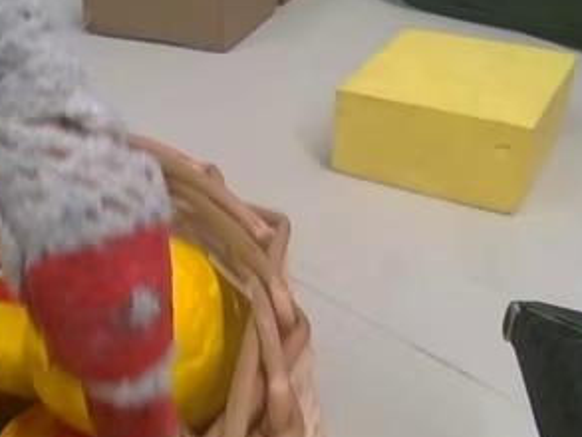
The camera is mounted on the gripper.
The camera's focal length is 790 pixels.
Query: What's the distance to point 241,233 from the camera position?
[A] 0.31 m [B] 0.20 m [C] 0.50 m
Result: B
Query: does point 489,285 exceed 0.2 m in distance from the camera
[A] Yes [B] No
Result: A
Query: How far is point 396,100 from where the picture was taken?
[A] 1.90 m [B] 0.41 m [C] 0.88 m
Result: B
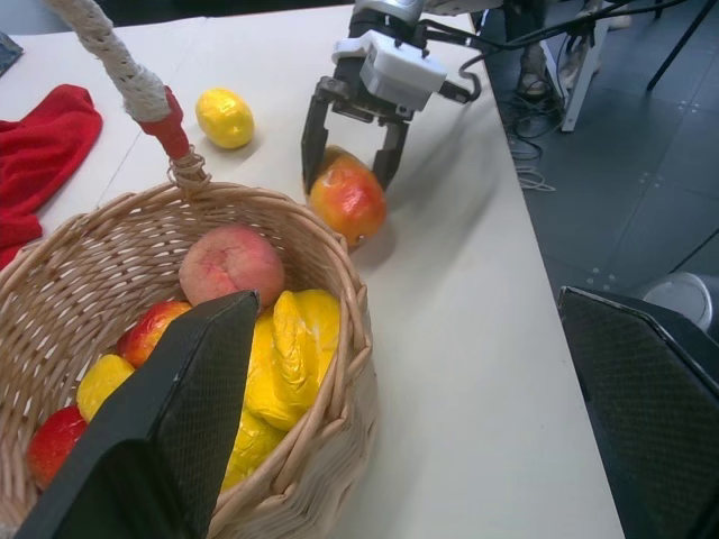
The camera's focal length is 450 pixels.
Query: What's the distance to point 563,109 from the camera position?
[A] 11.02 m [B] 2.87 m [C] 5.63 m [D] 1.46 m
Result: D
Query: does point 461,177 exceed 0.9 m in distance from the camera
[A] Yes [B] No
Result: B
Query: How far is point 507,304 from where the picture was taken?
[A] 0.32 m [B] 0.53 m
Result: A
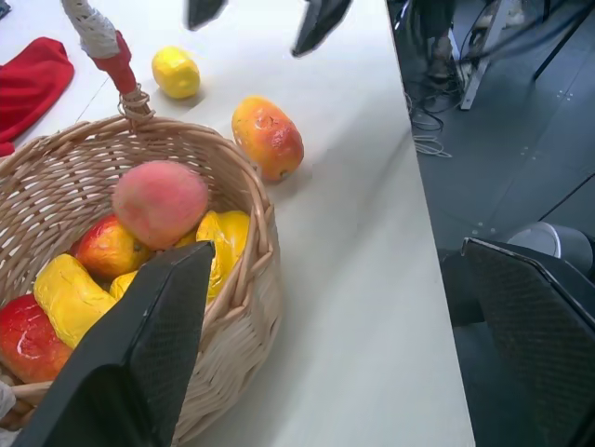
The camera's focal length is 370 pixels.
Query: What's the distance to point 211,358 from the camera position?
[A] 0.08 m [B] 0.02 m [C] 0.04 m [D] 0.18 m
Result: D
Query: does point 99,300 exceed 0.1 m in distance from the camera
[A] No [B] Yes
Result: B
Query: How far is point 63,104 from where the picture was taken?
[A] 0.47 m [B] 0.95 m
Result: A
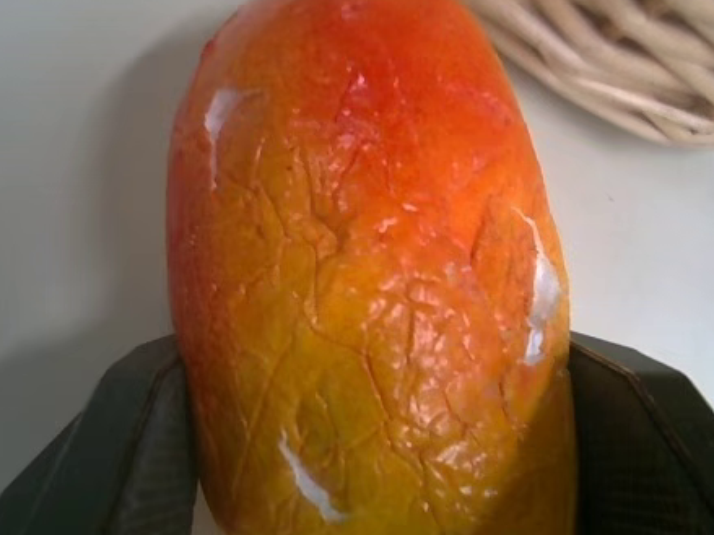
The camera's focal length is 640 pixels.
Query: What's the distance to point 230,254 from the camera position?
[A] 0.03 m [B] 0.07 m [C] 0.05 m
Result: B
Query: does point 386,350 exceed 0.09 m in distance from the camera
[A] Yes [B] No
Result: B
Query: How far is point 399,174 from where the picture was taken?
[A] 0.13 m [B] 0.07 m
Result: B
